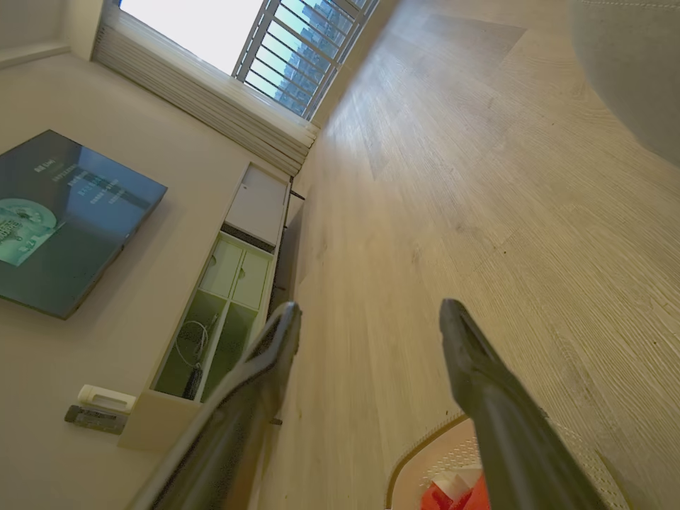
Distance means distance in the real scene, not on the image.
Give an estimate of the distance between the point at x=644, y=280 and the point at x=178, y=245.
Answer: About 2235 mm.
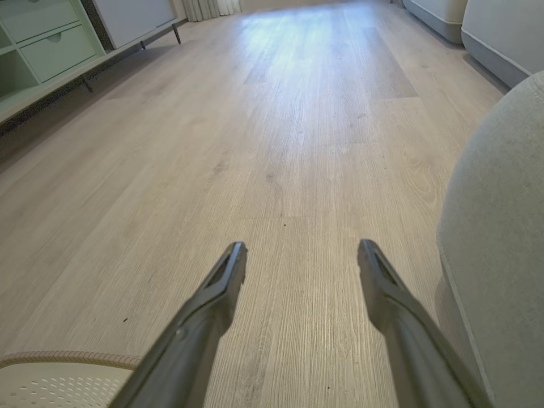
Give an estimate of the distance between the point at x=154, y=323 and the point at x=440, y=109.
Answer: About 1004 mm.
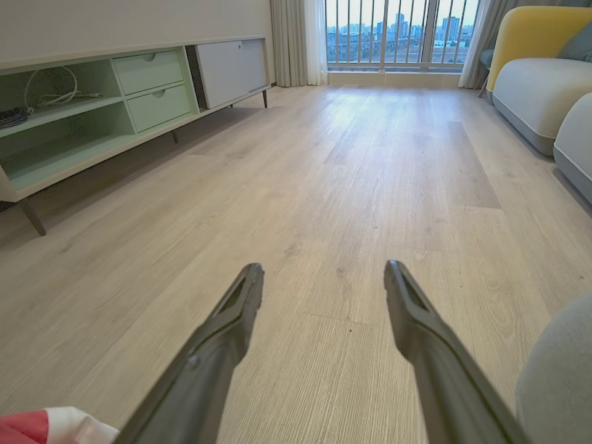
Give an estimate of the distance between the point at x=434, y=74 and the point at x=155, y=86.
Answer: About 2871 mm.
